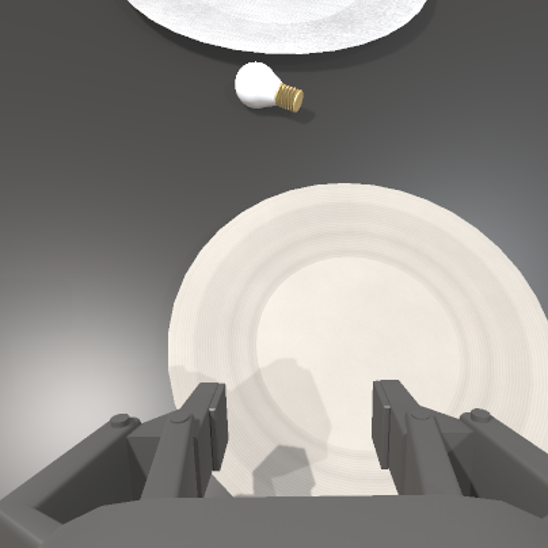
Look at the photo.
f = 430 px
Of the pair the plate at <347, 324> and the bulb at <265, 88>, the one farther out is the bulb.
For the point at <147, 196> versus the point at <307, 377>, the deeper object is the point at <147, 196>.
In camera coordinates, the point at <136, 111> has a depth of 28.4 centimeters.
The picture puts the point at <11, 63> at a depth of 30.6 centimeters.
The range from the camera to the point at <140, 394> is 19.1 centimeters.
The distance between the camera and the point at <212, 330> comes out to 19.3 centimeters.
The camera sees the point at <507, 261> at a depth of 20.7 centimeters.
